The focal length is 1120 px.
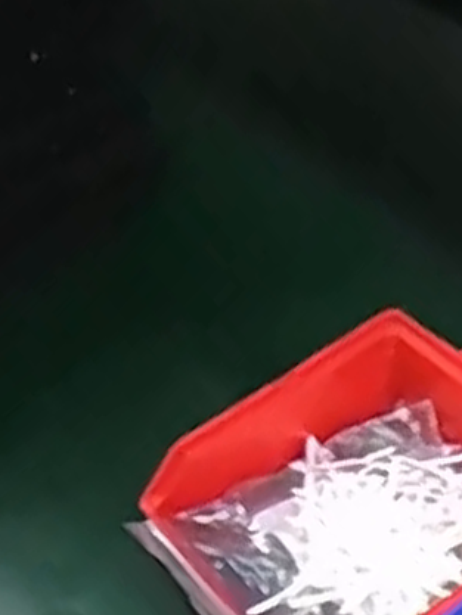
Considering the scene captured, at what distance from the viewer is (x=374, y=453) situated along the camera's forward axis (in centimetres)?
45.6

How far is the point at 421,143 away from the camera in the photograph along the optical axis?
1.026 meters

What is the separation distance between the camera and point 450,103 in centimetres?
101.2

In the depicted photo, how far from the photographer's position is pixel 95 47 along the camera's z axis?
0.636 meters

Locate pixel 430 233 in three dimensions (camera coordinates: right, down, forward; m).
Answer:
(0.188, -0.067, 1.091)

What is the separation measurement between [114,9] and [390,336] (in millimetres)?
288

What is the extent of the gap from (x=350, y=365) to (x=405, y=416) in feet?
0.105

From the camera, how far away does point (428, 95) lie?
3.265 ft

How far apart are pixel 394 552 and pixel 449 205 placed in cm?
70.8

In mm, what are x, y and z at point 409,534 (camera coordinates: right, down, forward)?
(67, 86, 418)

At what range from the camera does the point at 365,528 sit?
41.9cm

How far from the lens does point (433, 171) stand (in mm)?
1053

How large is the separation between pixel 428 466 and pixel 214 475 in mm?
86

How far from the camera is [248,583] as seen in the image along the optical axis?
39.6cm

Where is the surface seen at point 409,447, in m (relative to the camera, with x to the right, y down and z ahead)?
(0.074, 0.058, 0.463)

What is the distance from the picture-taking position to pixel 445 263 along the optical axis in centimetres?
112.3
